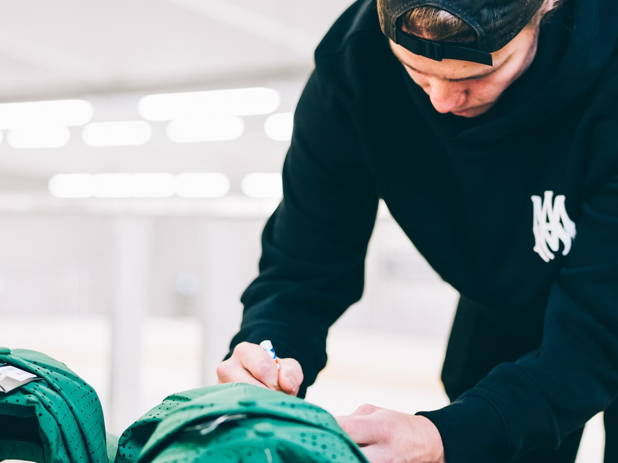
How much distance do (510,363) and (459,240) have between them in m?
0.28

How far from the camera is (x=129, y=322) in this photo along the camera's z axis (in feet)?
11.0

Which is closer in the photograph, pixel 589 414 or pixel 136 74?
pixel 589 414

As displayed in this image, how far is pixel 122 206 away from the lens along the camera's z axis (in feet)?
11.4

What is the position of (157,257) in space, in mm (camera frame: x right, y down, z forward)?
(-468, 79, 3406)

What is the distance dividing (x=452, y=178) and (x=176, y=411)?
558 mm

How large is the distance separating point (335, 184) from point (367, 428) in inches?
19.9

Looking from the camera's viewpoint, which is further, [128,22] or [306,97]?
[128,22]

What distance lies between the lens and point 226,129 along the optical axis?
1203 centimetres

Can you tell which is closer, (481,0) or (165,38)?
(481,0)

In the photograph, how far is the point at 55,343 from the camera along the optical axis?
5.77m

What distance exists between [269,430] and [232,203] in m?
2.25

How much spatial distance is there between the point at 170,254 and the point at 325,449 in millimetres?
2726

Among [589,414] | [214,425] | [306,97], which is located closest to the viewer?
[214,425]

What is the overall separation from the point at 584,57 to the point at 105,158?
17.1 meters

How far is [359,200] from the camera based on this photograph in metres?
1.55

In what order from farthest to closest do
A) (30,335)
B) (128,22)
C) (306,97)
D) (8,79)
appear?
(8,79)
(128,22)
(30,335)
(306,97)

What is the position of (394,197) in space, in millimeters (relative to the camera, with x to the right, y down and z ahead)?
(112, -46, 1459)

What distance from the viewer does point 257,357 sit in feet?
4.10

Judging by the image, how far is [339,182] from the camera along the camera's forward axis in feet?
5.00

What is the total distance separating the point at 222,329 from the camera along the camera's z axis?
9.98 feet

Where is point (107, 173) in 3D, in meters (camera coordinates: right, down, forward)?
(-3.29, -0.95, 17.90)

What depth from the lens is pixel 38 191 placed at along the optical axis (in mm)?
21993
